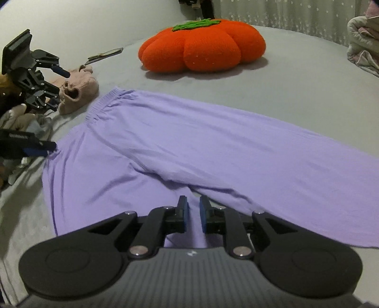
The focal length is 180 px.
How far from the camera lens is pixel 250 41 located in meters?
0.341

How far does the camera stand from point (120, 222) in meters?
0.077

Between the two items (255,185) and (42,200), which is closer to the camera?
(255,185)

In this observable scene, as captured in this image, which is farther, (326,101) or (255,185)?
(326,101)

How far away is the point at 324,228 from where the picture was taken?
0.125 meters

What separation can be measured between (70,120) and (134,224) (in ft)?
1.370

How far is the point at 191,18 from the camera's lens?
204.5cm

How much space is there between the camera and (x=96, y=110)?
329 mm

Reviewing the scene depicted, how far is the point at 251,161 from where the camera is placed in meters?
0.196

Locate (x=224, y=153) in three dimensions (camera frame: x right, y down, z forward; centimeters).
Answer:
(4.2, -0.5, 21.3)

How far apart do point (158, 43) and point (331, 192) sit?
1.578ft

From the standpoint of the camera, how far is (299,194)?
0.513 feet

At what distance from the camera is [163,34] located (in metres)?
0.447

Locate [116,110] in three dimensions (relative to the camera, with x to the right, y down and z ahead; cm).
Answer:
(-15.0, -9.4, 32.6)

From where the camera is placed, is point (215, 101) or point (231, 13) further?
point (231, 13)

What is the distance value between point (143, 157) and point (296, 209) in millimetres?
187

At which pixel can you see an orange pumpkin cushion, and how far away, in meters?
[201,44], 0.334 meters

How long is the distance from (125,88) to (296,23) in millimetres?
2124
